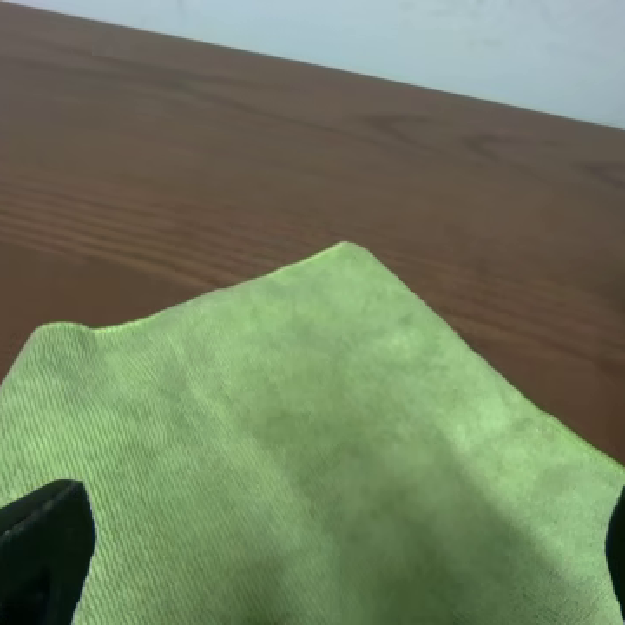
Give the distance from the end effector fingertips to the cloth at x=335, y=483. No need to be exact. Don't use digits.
sixteen centimetres
